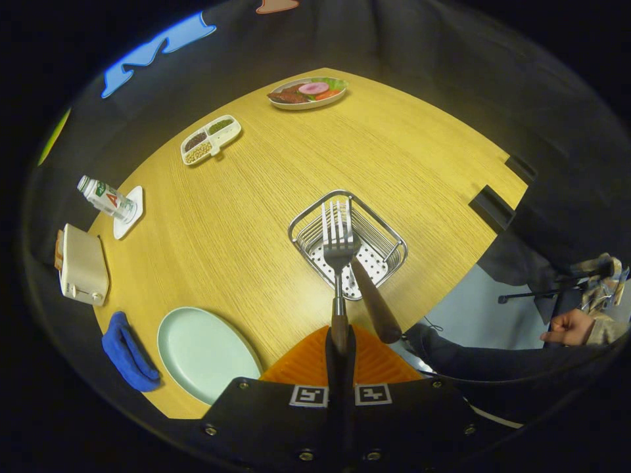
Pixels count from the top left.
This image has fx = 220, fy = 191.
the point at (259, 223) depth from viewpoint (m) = 0.316
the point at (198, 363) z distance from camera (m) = 0.238
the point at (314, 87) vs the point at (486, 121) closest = point at (486, 121)
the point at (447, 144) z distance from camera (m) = 0.314
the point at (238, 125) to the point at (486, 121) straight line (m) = 0.558
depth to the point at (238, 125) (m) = 0.411
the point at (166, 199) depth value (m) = 0.380
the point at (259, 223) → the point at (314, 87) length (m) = 0.428
